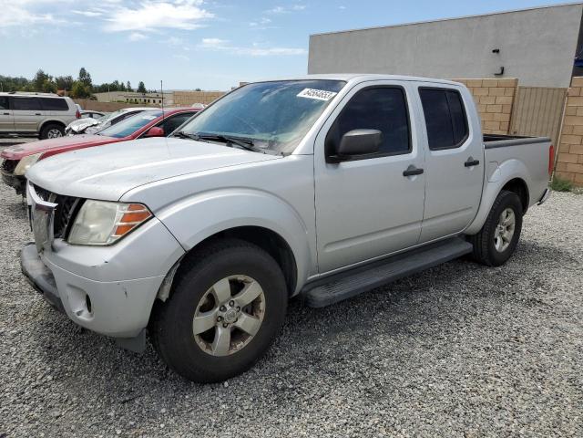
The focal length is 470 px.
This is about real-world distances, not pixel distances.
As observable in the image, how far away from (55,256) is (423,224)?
2.71 metres

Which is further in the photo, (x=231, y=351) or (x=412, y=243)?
(x=412, y=243)

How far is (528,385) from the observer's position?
9.27ft

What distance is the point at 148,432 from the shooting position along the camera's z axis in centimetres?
236

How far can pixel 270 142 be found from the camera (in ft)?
10.2

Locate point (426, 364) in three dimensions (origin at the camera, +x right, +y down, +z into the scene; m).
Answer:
(0.88, 0.94, 3.03)

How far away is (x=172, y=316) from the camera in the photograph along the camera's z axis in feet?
7.92

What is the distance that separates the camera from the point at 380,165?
335 centimetres

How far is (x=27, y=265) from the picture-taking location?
2.84 m

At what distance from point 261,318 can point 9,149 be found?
5.97 metres

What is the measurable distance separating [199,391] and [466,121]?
3274 millimetres

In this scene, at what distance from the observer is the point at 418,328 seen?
3.54 metres

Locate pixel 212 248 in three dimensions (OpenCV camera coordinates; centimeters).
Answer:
(-43, 16, 255)

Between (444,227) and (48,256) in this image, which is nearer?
(48,256)

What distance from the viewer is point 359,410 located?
256 cm

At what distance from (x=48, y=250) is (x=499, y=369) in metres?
2.79

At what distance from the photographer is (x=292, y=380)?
282 centimetres

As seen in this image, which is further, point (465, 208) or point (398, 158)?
point (465, 208)

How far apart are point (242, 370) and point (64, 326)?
146cm

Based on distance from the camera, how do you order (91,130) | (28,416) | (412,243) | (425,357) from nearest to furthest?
(28,416) < (425,357) < (412,243) < (91,130)

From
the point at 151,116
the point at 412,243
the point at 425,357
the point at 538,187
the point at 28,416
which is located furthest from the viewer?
the point at 151,116

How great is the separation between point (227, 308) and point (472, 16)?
78.4ft

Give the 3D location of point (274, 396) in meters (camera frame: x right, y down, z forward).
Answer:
(-0.10, 1.01, 2.66)
